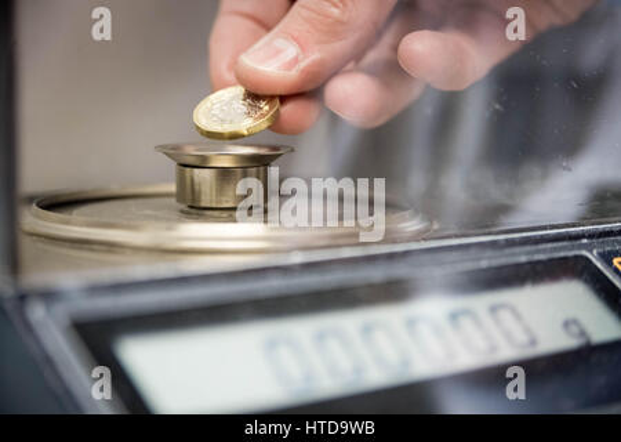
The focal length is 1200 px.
Which is bigger in real life, the coin at (235, 113) or the circular metal platform?
Options: the circular metal platform | the coin
-> the circular metal platform
What's nearer the camera in this picture, the circular metal platform or the coin at (235, 113)?
Options: the coin | the circular metal platform
-> the circular metal platform
Roughly how far is the coin at (235, 113) from the circular metal platform at (191, 225) in the actual scene?
Options: 4.1cm | 10.7cm | 6.6cm | 17.3cm
-> 6.6cm
